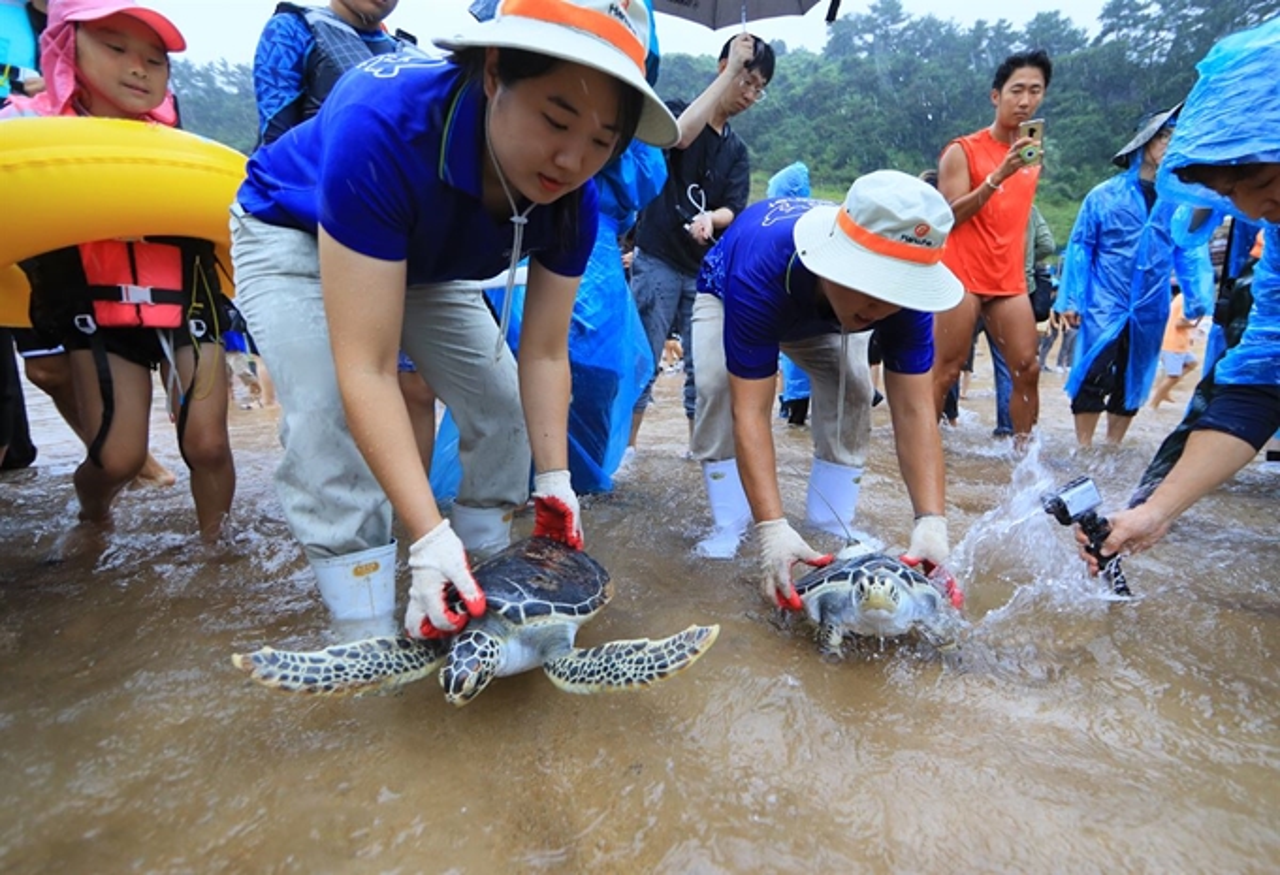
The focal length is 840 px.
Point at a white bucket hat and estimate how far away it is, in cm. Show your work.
Position in the image: (883, 241)
Edge pixels: (804, 215), (962, 286)
Span in the image = √((962 - 804)² + (286 - 215)²) = 173 px
Physical span ≈ 35.8 cm
Distance = focal length · physical span / span in the image = 840 · 35.8 / 173 = 173.8 cm
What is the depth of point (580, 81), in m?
1.25
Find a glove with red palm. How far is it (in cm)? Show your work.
Position in the image: (441, 586)
Edge pixels: (439, 636), (441, 522)
Span in the image = √((441 - 439)² + (636 - 522)²) = 114 px
Physical span ≈ 19.7 cm
Distance = focal length · physical span / span in the image = 840 · 19.7 / 114 = 145.2 cm
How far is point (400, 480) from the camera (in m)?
1.40
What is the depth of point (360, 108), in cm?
135.8
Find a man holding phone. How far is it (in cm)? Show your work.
Position in the image: (994, 234)
Edge pixels: (1009, 57), (1017, 445)
Span in the image = √((1017 - 1009)² + (445 - 57)²) = 388 px
Physical span ≈ 154.5 cm
Distance = focal length · physical span / span in the image = 840 · 154.5 / 388 = 334.5 cm
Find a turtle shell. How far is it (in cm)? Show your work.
Position in the image: (543, 582)
Edge pixels: (475, 576), (612, 588)
Span in the image = √((612 - 475)² + (588 - 576)²) = 138 px
Physical span ≈ 26.1 cm
Distance = focal length · physical span / span in the image = 840 · 26.1 / 138 = 158.9 cm
